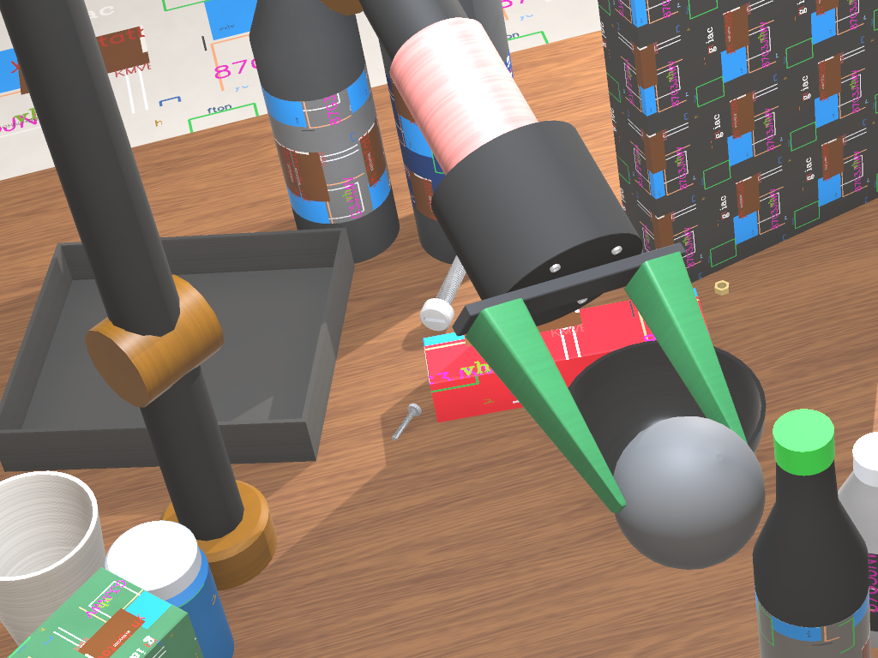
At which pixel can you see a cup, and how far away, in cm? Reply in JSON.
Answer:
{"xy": [42, 540], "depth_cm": 134.1}

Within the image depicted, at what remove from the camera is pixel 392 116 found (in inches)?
67.19

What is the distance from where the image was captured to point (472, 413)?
4.697ft

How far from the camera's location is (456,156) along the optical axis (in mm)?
974

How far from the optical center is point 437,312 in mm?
1490

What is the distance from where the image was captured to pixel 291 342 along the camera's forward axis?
4.970 feet

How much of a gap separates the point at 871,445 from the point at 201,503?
0.413 m

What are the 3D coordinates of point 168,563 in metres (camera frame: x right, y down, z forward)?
(-0.158, 0.137, 1.239)

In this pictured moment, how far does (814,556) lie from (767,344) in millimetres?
373

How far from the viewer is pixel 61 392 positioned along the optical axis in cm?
151.2

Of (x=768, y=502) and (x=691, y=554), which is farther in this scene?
(x=768, y=502)

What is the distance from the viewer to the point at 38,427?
1.488 m

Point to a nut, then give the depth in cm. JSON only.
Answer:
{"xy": [723, 285], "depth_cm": 149.2}

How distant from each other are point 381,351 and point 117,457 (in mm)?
200

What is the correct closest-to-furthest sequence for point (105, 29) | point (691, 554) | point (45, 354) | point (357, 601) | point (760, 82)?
point (691, 554)
point (357, 601)
point (760, 82)
point (45, 354)
point (105, 29)

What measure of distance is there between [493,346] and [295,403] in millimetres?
550

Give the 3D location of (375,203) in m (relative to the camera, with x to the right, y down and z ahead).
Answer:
(-0.047, -0.092, 1.551)

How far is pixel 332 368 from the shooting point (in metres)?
1.484

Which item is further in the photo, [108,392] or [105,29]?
[105,29]
